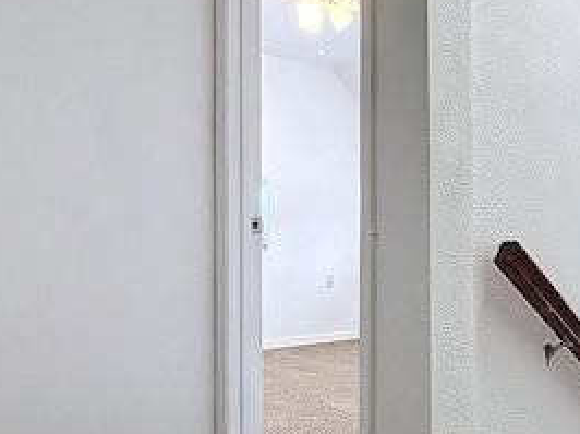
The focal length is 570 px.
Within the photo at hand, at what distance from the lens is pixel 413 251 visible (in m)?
1.12

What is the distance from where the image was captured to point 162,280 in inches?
77.9

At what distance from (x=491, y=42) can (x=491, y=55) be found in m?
0.03

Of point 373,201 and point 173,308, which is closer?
point 373,201

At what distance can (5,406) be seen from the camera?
1.75 meters

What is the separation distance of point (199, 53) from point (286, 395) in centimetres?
222

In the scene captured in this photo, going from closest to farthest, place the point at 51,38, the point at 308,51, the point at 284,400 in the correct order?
1. the point at 51,38
2. the point at 284,400
3. the point at 308,51

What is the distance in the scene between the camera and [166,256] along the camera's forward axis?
1.99 m

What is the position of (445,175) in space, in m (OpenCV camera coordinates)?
(0.32, -0.08, 1.11)

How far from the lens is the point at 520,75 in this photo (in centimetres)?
125

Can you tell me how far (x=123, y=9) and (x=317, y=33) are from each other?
341 centimetres

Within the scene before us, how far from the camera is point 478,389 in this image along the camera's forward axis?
1.13 m

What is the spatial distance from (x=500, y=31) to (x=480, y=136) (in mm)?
261

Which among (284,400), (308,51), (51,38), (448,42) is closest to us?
(448,42)

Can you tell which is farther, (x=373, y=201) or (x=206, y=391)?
(x=206, y=391)

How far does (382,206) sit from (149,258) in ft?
3.21

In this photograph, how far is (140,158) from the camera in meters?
1.97

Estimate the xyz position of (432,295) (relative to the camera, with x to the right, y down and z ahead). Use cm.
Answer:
(28, 15, 108)

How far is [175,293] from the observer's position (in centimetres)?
200

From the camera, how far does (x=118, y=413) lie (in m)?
1.89

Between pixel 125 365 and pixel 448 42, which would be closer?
pixel 448 42

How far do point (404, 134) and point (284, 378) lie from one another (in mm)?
3177

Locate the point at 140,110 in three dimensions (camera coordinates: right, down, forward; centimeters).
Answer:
(-42, -32, 197)
